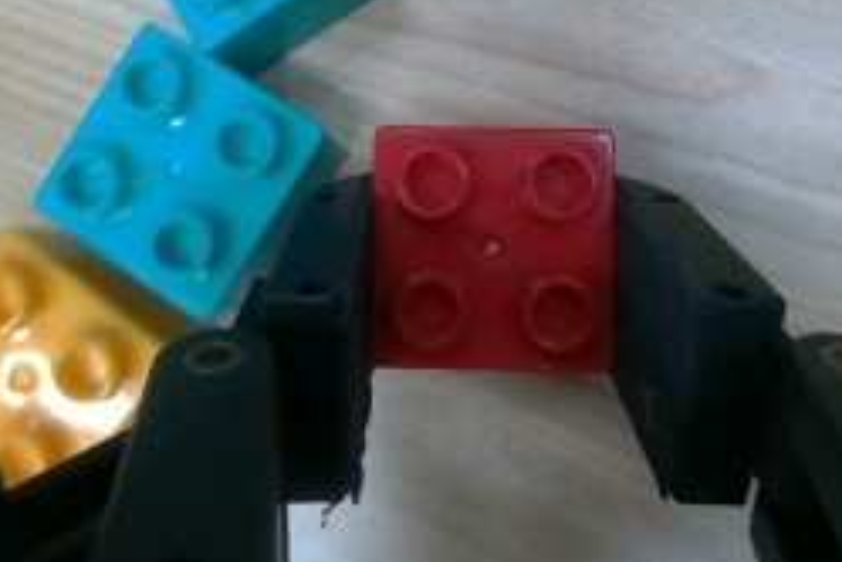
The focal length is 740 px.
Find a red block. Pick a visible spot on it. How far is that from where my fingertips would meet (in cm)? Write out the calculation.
Where the fingertips would meet: pixel (472, 248), depth: about 11.2 cm
Red block: pixel (492, 218), depth: about 9.0 cm
Ahead = object depth - fingertip depth = 9.0 - 11.2 = -2.2 cm
Right of the fingertips: about 0.1 cm
Down from the fingertips: about -0.5 cm
Straight-line distance = sqrt(ahead^2 + right^2 + down^2) = sqrt((-2.2)^2 + 0.1^2 + (-0.5)^2) = 2.3 cm
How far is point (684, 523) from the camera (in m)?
0.112
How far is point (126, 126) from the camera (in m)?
0.105
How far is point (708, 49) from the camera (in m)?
0.117
